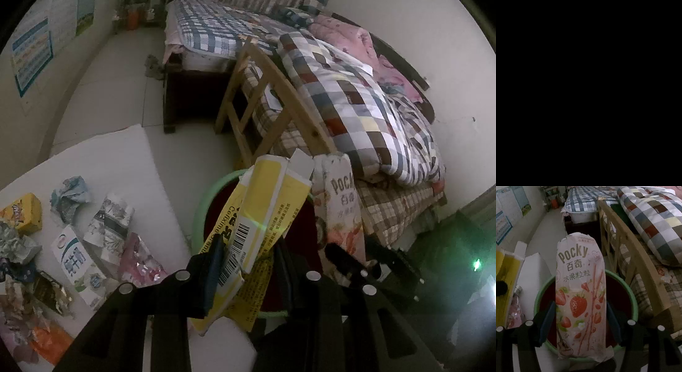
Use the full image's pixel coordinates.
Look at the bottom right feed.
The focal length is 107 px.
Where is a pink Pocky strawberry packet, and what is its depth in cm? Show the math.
Location: (580, 287)
Endpoints: (555, 297), (606, 297)
Size in the image = 606 - 555 = 51 px
True size ≈ 5.8 cm
Distance from the camera = focal length · true size / size in the image = 107 · 5.8 / 51 = 12.2 cm
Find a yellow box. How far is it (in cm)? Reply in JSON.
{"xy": [501, 277], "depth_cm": 11.3}
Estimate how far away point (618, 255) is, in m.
0.438
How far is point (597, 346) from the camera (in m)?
0.102
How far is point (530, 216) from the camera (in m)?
1.503
